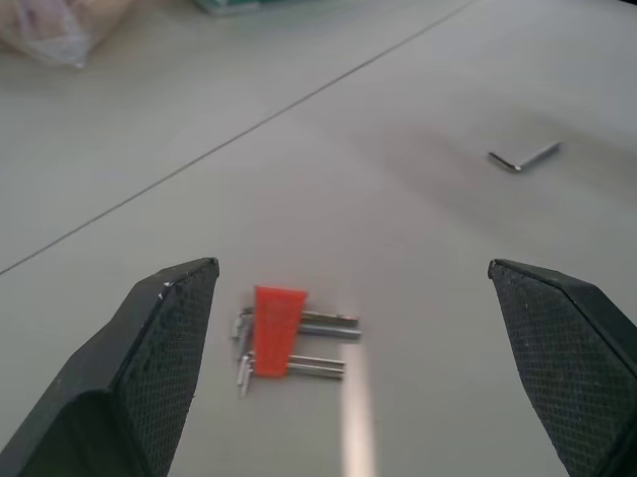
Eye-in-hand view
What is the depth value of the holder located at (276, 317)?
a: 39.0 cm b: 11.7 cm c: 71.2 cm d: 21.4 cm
d: 21.4 cm
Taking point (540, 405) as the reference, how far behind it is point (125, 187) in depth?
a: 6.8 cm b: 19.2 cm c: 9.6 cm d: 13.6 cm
b: 19.2 cm
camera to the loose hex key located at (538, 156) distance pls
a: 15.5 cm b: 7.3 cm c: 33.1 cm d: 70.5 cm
c: 33.1 cm
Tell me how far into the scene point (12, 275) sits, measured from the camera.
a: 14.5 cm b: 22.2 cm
b: 22.2 cm
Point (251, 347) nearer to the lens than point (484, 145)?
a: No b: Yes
b: Yes
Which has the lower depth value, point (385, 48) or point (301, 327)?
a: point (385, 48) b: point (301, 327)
b: point (301, 327)
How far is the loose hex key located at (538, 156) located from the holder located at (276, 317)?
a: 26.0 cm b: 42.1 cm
a: 26.0 cm
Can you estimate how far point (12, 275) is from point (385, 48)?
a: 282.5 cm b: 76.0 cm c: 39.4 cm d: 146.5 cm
c: 39.4 cm
